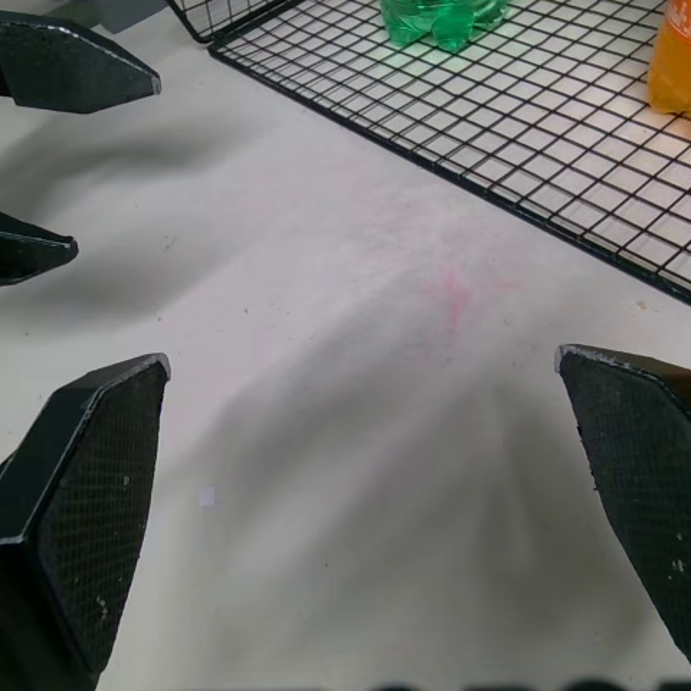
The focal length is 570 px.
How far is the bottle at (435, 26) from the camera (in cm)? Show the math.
Real span ≈ 5.0 cm
Endpoints: (386, 26), (494, 26)
Span in the image = 494 - 386 = 108 px
Distance from the camera = focal length × real span / span in the image = 570 × 5.0 / 108 = 26.4 cm
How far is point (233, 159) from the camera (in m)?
0.24
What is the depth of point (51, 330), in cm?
19.7
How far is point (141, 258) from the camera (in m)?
0.21
